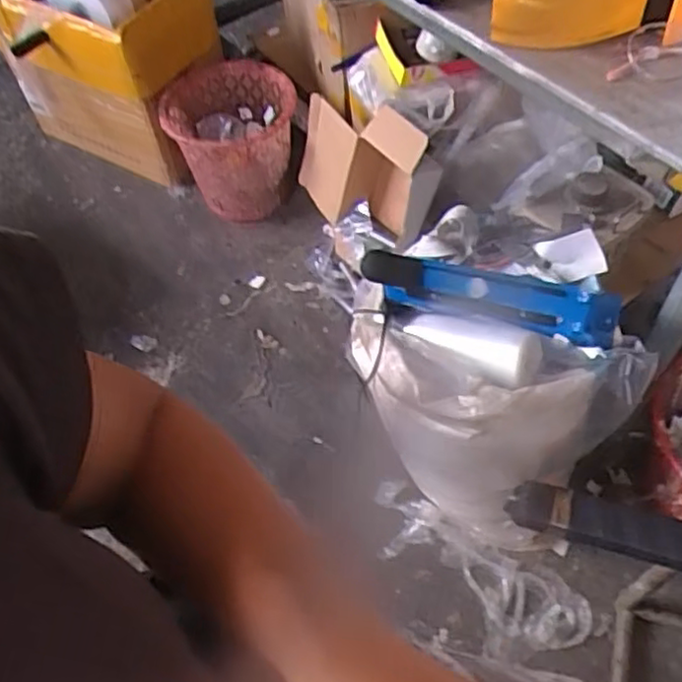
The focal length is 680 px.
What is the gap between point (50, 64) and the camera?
4.772 ft

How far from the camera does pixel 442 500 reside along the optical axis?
1.077 meters

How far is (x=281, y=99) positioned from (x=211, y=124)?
0.160 metres

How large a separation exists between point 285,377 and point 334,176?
41.1cm

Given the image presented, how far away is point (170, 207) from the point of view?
5.117 feet

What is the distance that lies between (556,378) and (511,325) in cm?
8.5

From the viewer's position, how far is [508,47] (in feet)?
1.817

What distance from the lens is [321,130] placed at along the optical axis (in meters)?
1.313

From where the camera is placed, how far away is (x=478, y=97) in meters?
1.236

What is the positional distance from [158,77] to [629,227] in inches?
41.05

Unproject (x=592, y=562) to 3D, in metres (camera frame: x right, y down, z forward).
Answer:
(0.400, 0.351, 1.082)

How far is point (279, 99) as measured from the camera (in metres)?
1.457

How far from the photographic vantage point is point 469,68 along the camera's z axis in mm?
1199

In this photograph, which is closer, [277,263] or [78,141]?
[277,263]

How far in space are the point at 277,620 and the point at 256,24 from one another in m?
1.754

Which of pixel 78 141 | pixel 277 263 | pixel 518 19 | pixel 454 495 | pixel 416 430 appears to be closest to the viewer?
pixel 518 19

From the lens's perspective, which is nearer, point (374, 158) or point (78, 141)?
point (374, 158)

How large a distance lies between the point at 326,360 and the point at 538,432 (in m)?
0.589

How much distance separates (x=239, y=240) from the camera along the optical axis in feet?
5.039

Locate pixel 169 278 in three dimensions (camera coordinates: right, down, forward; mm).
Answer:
(-375, -136, 1487)

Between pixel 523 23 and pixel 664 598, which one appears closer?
pixel 523 23

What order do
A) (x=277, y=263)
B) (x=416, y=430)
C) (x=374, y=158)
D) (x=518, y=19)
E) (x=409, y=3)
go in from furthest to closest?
(x=277, y=263), (x=374, y=158), (x=416, y=430), (x=409, y=3), (x=518, y=19)

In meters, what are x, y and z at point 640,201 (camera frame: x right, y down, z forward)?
(0.486, -0.227, 1.109)
